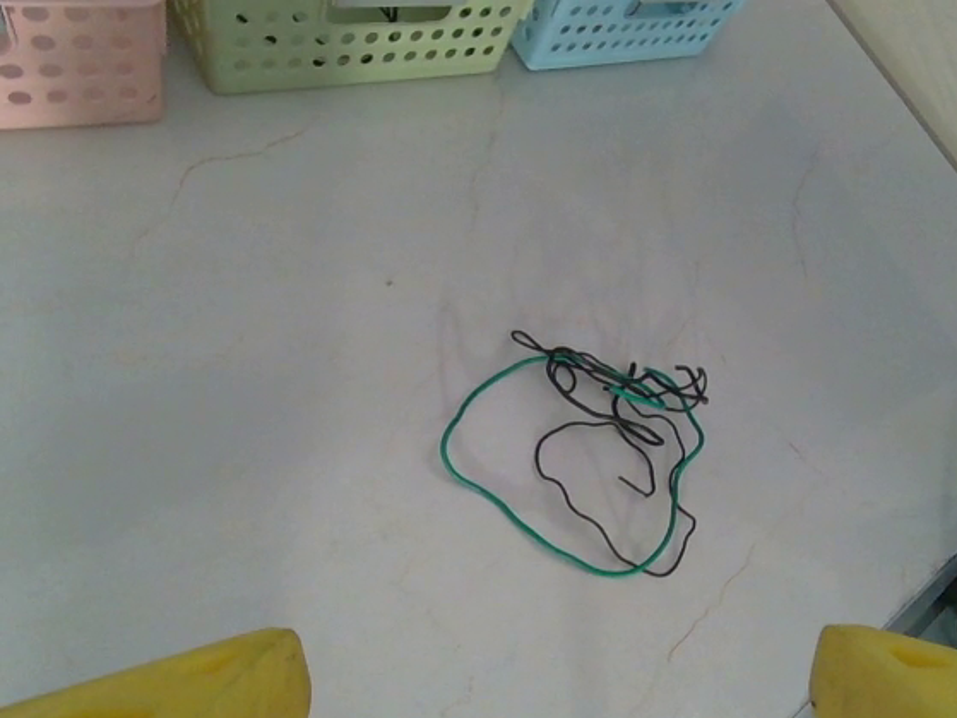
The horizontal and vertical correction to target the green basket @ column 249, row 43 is 160 mm to the left and 94 mm up.
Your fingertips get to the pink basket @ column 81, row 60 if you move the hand 213 mm to the left, 84 mm up and 266 mm forward.
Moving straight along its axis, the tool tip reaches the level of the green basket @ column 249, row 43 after 326 mm.
